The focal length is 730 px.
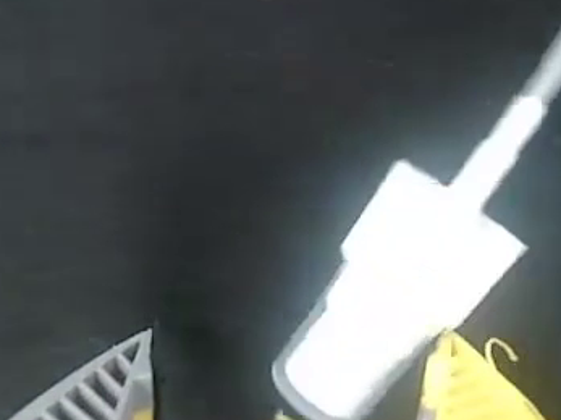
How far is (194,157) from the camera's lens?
0.124 meters

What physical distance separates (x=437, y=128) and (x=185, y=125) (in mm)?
42

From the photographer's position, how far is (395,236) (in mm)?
120

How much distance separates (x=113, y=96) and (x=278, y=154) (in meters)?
0.029

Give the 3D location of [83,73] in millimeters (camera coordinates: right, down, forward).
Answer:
(-33, -23, 122)

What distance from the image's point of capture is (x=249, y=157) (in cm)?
12.4

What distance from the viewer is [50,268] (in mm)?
126

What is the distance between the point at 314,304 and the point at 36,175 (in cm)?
5.3

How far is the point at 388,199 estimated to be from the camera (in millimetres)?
123

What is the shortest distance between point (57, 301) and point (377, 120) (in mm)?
63

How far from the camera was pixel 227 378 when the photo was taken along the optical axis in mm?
129

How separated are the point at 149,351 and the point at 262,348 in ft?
0.072

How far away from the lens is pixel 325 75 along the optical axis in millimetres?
123

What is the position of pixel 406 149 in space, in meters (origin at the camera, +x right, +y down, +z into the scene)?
(0.021, -0.010, 0.125)

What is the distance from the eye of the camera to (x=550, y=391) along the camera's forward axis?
0.430ft

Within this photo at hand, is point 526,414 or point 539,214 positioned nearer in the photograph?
point 526,414

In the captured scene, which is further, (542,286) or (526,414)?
(542,286)

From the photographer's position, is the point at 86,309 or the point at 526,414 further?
the point at 86,309

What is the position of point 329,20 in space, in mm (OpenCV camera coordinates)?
(8, -31, 122)

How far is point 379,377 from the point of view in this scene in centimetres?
12.3

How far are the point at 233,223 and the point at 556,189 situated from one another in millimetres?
54
